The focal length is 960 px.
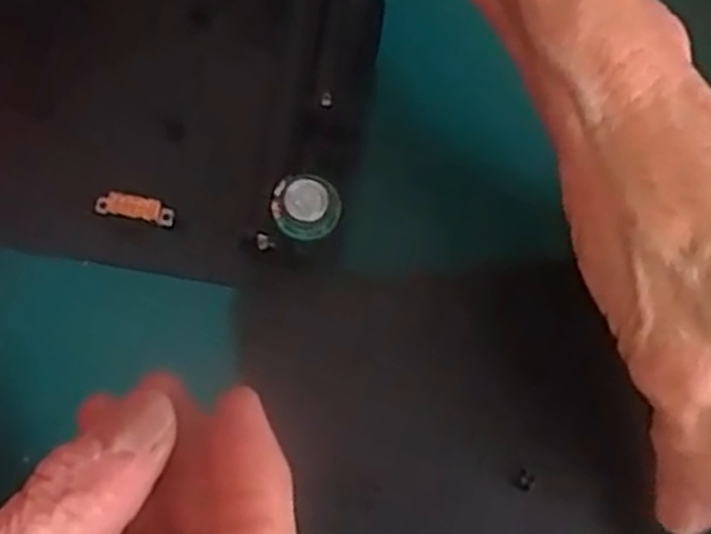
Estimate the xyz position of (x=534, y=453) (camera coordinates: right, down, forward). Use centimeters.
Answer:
(5.1, 5.3, 27.6)

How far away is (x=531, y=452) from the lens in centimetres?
27.7

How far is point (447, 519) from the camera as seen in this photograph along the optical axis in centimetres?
27.3

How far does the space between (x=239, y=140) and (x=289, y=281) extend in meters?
0.047

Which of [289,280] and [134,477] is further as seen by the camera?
[289,280]

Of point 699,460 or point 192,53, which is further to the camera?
point 192,53

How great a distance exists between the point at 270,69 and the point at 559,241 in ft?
0.345

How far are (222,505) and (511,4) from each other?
0.137 meters

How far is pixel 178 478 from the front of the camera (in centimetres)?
21.4

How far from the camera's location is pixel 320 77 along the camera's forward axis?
30.0 cm

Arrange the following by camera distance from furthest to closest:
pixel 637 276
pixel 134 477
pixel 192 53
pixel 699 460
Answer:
pixel 192 53 → pixel 699 460 → pixel 637 276 → pixel 134 477

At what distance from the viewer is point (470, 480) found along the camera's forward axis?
277mm

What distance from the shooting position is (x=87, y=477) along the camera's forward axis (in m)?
0.193

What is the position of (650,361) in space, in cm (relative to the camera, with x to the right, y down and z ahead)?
(6.8, 2.2, 22.4)

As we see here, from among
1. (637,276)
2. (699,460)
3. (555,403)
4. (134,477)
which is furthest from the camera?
(555,403)

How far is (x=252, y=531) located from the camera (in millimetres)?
191

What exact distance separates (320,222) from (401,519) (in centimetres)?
8.8

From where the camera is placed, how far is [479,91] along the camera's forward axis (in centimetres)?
31.3

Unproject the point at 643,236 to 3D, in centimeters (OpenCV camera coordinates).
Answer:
(6.3, -0.7, 21.5)

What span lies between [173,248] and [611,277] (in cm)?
13.2

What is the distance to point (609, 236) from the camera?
221 millimetres

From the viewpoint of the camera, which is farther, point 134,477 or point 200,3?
point 200,3
